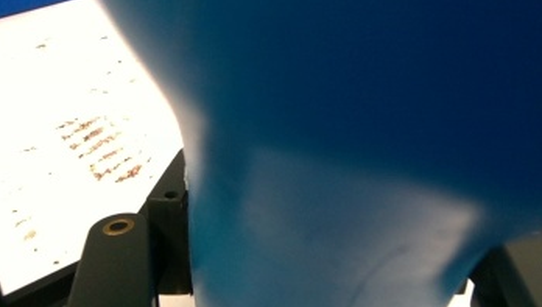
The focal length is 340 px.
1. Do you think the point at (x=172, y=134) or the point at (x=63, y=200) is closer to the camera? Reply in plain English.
It's the point at (x=63, y=200).
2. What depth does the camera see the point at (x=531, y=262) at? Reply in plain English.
Approximately 6.2 cm.
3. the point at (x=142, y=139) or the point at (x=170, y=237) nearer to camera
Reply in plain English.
The nearer one is the point at (x=170, y=237).
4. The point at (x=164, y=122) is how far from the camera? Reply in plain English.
About 22.0 cm from the camera.
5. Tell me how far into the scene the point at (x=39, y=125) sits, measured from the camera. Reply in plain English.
The camera is 21.3 cm from the point at (x=39, y=125).
